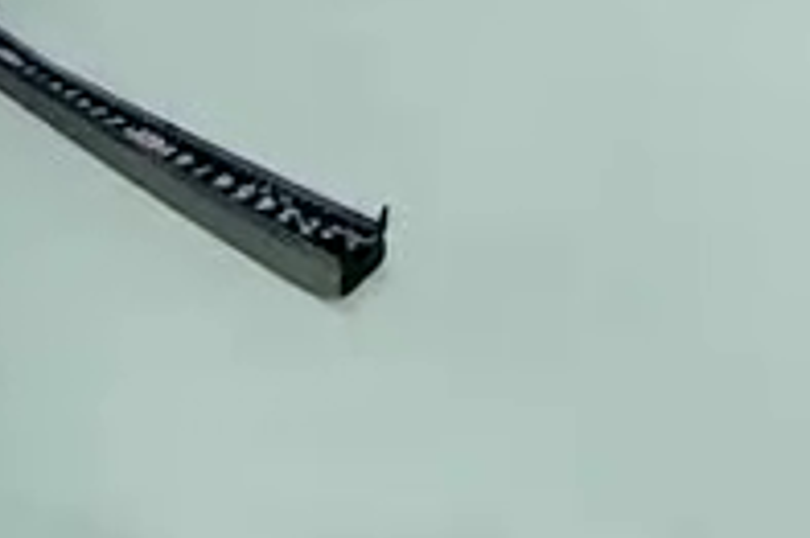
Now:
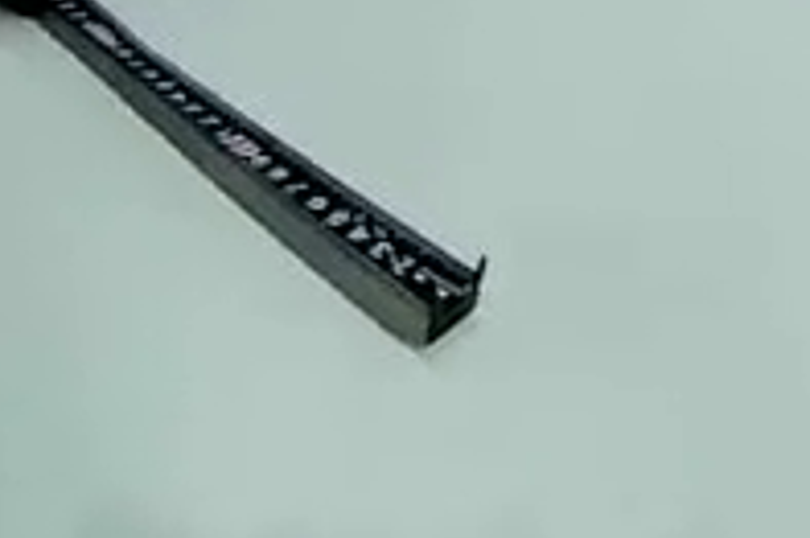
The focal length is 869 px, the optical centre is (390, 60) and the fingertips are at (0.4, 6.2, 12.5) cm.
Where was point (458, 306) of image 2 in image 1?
[368, 256]
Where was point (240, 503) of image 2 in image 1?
[193, 512]
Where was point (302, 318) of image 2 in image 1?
[222, 289]
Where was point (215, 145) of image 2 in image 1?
[123, 143]
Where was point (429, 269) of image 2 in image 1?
[336, 226]
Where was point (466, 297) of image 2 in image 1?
[374, 247]
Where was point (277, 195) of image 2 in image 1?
[186, 180]
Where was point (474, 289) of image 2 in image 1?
[381, 238]
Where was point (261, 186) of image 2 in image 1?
[170, 175]
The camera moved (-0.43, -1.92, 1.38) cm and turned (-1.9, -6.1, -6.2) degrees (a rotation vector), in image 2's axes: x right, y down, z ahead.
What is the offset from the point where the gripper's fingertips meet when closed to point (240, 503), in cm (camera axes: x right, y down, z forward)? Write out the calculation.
In image 1: (193, 512)
Lens distortion: too large to triangulate
Depth by eye: about 20.9 cm
Right of the camera: about -4.0 cm
Down from the camera: about 11.9 cm
From the fingertips = (right, down, depth) - fingertips = (-4.0, 11.9, 20.9) - (0.4, 6.2, 12.5) = (-4.4, 5.7, 8.4) cm
If I closed now, would that point be between the fingertips? no
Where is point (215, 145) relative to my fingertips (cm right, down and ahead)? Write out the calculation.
In image 1: (123, 143)
Lens distortion: small
Corrected for the turn = (123, 143) rotated by (1.9, 6.1, 6.2) degrees = (216, 89)
Shift in y = 89 - 145 = -56 px
Pixels from centre = 89 - 60 = 29 px
Depth = (focal length * move down - pixels from centre * move ahead) / shift = (869 * (-1.92) - 29 * 1.38) / (-56) = (-1668.48 - 40.02) / (-56) = -1708.5 / (-56) = 30.5 cm
Right of the camera = (x - centre x) * depth / focal length = (215 - 390) * 30.5 / 869 = -6.1 cm
Down from the camera = (y - centre y) * depth / focal length = (145 - 60) * 30.5 / 869 = 3.0 cm
From the fingertips = (right, down, depth) - fingertips = (-6.1, 3.0, 30.5) - (0.4, 6.2, 12.5) = (-6.5, -3.2, 18.0) cm
If I closed now, would that point be between the fingertips? no
